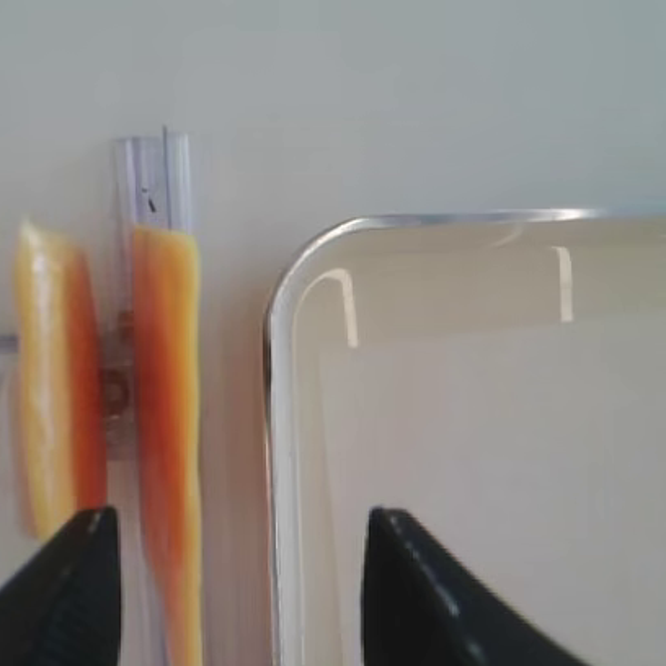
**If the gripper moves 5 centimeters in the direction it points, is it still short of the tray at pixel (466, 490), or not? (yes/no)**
Yes

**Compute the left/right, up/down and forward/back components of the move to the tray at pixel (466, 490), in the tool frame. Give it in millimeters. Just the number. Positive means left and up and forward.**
-68, -55, 107

